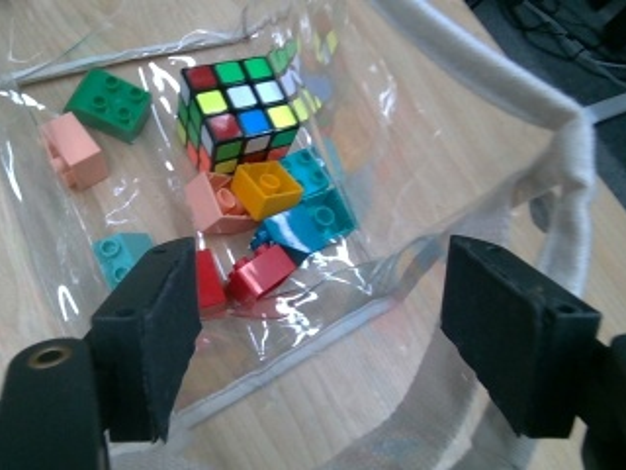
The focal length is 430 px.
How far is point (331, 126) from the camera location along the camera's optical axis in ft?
1.101

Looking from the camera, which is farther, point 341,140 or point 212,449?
point 341,140

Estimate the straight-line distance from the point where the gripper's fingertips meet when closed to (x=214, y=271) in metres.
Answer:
0.131

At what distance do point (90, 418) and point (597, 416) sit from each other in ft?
0.238

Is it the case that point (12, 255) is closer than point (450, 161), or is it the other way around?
point (12, 255)

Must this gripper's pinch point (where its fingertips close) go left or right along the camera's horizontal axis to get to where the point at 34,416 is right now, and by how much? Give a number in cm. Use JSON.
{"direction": "left", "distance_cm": 3.6}

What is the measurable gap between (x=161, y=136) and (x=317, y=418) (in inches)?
8.20

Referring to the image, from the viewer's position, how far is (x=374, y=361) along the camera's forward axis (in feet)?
0.900

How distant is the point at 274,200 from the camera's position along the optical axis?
0.249 m

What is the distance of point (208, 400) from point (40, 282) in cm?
11.5

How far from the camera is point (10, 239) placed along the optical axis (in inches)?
9.08

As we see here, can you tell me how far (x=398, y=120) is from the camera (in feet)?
1.184

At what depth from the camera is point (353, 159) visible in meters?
0.330

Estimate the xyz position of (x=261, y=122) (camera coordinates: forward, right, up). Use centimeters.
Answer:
(24.5, -3.0, 6.5)

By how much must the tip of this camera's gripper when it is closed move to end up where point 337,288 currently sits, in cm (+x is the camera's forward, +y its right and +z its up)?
(17.2, 1.4, -2.7)

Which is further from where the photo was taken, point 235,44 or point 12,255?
point 235,44

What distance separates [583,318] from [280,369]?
201 millimetres

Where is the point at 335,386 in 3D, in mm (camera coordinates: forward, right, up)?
(260, 13, -92)

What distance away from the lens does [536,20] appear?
1712mm

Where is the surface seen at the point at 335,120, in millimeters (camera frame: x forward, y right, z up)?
(340, 17, 91)

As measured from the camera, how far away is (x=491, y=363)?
0.083 m

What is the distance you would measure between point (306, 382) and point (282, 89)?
0.178 metres

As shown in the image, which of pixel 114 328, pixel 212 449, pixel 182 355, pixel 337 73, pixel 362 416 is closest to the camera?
pixel 114 328

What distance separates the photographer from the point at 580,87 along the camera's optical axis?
1.634 metres

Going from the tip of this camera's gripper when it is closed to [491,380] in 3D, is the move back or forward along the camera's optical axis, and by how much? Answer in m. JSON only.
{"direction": "back", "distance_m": 0.030}

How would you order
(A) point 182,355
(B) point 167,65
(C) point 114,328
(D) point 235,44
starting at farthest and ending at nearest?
(D) point 235,44 → (B) point 167,65 → (A) point 182,355 → (C) point 114,328

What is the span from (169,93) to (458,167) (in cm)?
23.8
